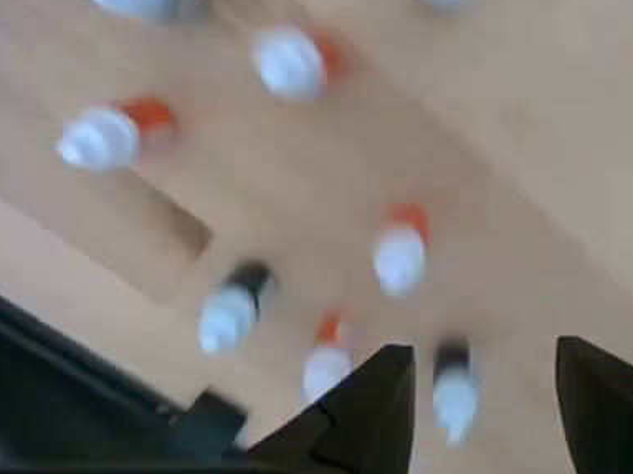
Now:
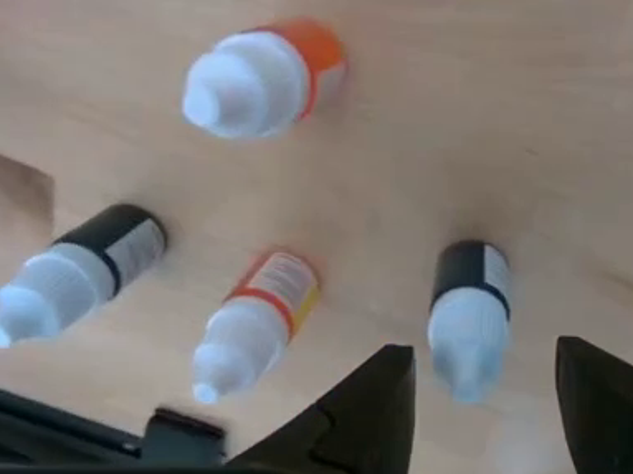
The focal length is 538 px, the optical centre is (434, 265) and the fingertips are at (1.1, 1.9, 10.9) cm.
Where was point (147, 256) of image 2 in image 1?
[267, 301]
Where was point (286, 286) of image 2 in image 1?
[349, 343]
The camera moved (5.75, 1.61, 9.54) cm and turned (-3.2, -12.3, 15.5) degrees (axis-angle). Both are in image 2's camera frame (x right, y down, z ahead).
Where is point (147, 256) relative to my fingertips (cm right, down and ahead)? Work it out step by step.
Match in image 1: (267, 301)
Lens distortion: small
Without the rotation = (267, 301) rotated by (3.2, 12.3, -15.5) degrees = (397, 297)
Disparity in x = 397 - 147 = 250 px
Pixels from centre = 397 - 434 = -37 px
Depth = (focal length · move right - pixels from centre · move ahead) / disparity = (538 · 5.75 - (-37) · 9.54) / 250 = (3093.5 - (-352.98)) / 250 = 3446.48 / 250 = 13.8 cm
Right of the camera = (x - centre x) · depth / focal length = (147 - 434) · 13.8 / 538 = -7.4 cm
Down from the camera = (y - centre y) · depth / focal length = (256 - 265) · 13.8 / 538 = -0.2 cm
Offset = (right, down, depth) - fingertips = (-7.4, -0.2, 13.8) - (1.1, 1.9, 10.9) = (-8.5, -2.1, 2.9) cm
Between the fingers? no
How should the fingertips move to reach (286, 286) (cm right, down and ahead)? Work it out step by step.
Match in image 1: (349, 343)
Lens distortion: small
Without the rotation = (349, 343) rotated by (3.2, 12.3, -15.5) degrees = (484, 316)
Disparity in x = 484 - 286 = 198 px
Pixels from centre = 484 - 434 = 50 px
Depth = (focal length · move right - pixels from centre · move ahead) / disparity = (538 · 5.75 - 50 · 9.54) / 198 = (3093.5 - 477) / 198 = 2616.5 / 198 = 13.2 cm
Right of the camera = (x - centre x) · depth / focal length = (286 - 434) · 13.2 / 538 = -3.6 cm
Down from the camera = (y - centre y) · depth / focal length = (286 - 265) · 13.2 / 538 = 0.5 cm
Offset = (right, down, depth) - fingertips = (-3.6, 0.5, 13.2) - (1.1, 1.9, 10.9) = (-4.7, -1.4, 2.3) cm
Between the fingers? no
